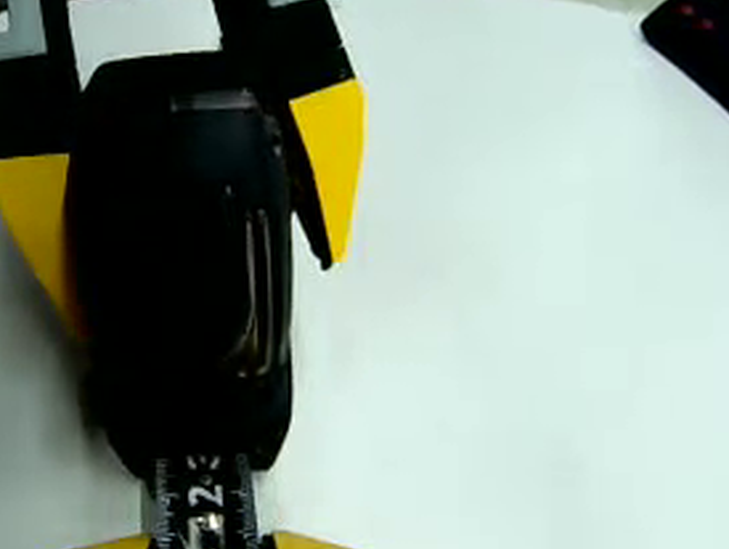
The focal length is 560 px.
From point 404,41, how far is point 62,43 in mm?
265

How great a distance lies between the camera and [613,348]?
0.19 m

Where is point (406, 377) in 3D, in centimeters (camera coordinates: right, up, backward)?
(1.4, -3.1, -16.9)

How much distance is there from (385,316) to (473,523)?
0.07m

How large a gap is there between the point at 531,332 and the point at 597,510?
65 mm

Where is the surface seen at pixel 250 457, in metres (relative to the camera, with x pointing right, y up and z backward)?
(-0.027, -0.046, -0.132)

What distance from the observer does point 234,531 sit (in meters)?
0.12

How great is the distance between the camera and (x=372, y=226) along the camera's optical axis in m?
0.21

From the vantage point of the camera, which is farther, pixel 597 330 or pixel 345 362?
pixel 597 330

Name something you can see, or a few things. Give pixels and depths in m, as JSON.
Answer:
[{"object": "black tape measure", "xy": [178, 247], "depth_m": 0.106}, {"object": "blade", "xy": [208, 518], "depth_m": 0.116}]

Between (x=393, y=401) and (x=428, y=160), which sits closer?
(x=393, y=401)

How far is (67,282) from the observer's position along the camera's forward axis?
119mm

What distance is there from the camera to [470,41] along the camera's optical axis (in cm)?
35.3

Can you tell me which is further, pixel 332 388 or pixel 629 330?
pixel 629 330

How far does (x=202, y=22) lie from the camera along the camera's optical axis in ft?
1.22

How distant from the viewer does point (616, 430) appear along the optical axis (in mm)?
168

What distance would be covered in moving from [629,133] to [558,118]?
50 millimetres

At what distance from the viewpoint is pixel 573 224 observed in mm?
233
